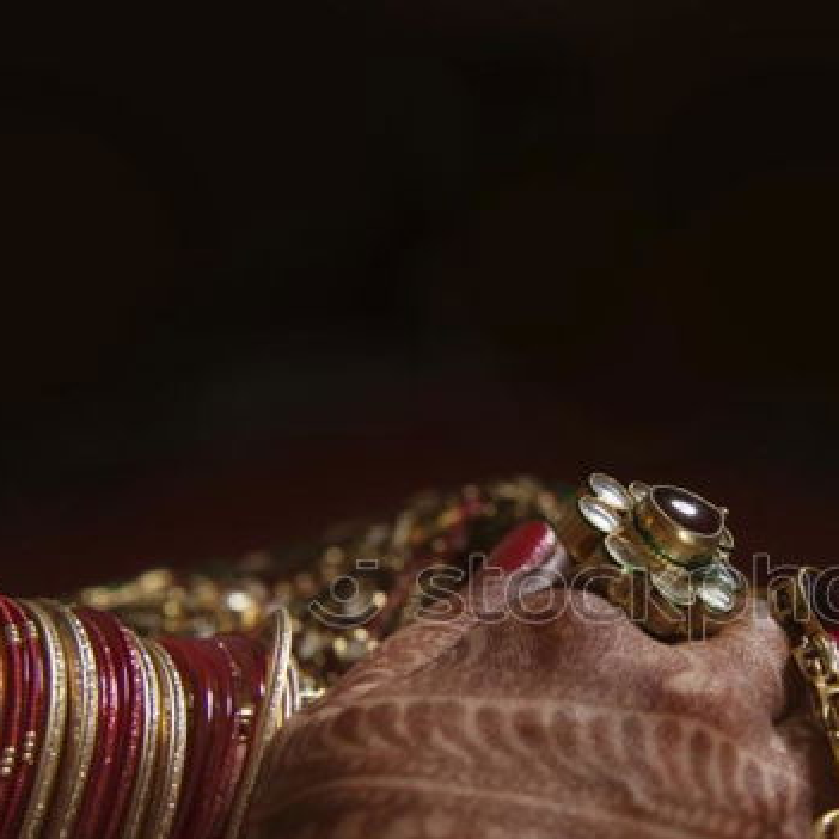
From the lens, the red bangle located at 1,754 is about 41 centimeters away.
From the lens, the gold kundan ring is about 42 centimeters away.
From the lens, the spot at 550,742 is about 39 centimeters away.
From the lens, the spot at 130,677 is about 43 centimeters away.
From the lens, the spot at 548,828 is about 38 centimeters away.
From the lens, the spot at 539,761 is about 39 centimeters away.
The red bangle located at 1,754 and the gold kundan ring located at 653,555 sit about 11 centimeters from each other.
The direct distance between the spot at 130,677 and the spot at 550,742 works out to 8 centimeters.
